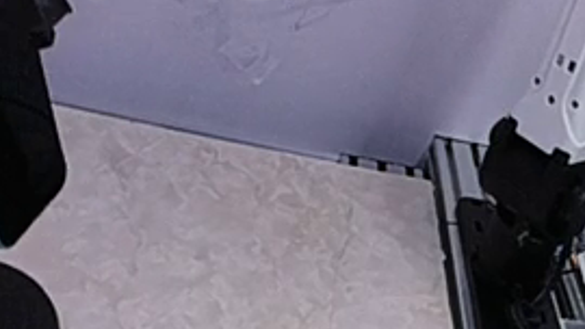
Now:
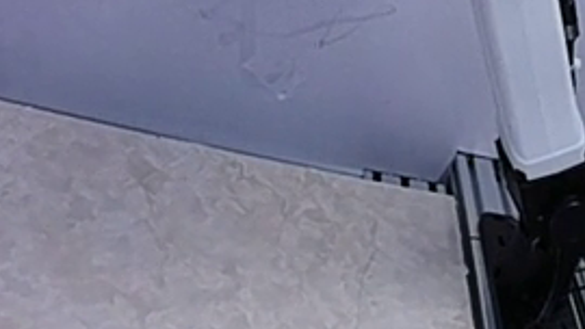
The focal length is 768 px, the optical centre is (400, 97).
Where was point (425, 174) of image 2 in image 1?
[402, 158]
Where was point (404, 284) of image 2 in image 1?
[379, 270]
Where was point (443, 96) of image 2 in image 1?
[420, 79]
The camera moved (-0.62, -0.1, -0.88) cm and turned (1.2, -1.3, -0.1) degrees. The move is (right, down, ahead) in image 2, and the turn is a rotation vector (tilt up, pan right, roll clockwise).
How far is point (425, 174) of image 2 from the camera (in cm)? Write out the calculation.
In image 1: (402, 158)
Lens distortion: small
With the camera's turn undone = (402, 158) rotated by (-1.2, 1.3, 0.1) degrees = (419, 174)
Parallax in x = 419 - 425 = -6 px, too small to triangulate
Depth by eye ≈ 84.7 cm
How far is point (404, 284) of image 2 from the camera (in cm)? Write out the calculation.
In image 1: (379, 270)
Lens distortion: small
With the camera's turn undone = (379, 270) rotated by (-1.2, 1.3, 0.1) degrees = (396, 287)
Parallax in x = 396 - 404 = -8 px, too small to triangulate
Depth by eye ≈ 62.1 cm
